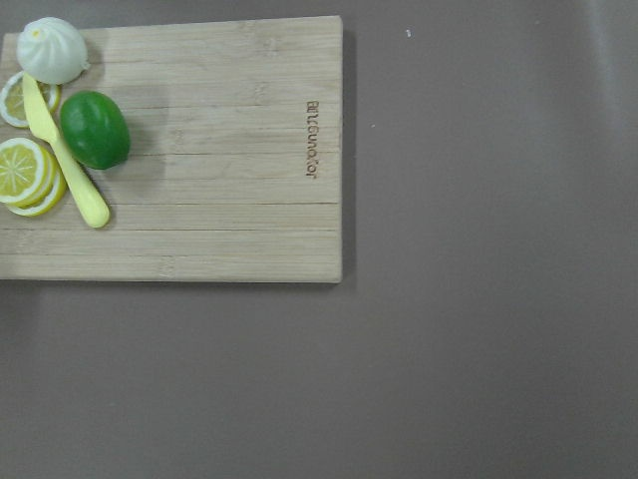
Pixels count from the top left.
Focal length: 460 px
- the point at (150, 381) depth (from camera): 15.3 inches
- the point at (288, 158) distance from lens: 15.0 inches
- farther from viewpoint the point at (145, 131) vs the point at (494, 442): the point at (145, 131)
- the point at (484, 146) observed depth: 15.4 inches
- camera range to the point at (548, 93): 15.4 inches
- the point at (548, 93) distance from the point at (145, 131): 13.7 inches
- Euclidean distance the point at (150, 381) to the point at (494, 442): 11.0 inches
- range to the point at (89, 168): 15.7 inches
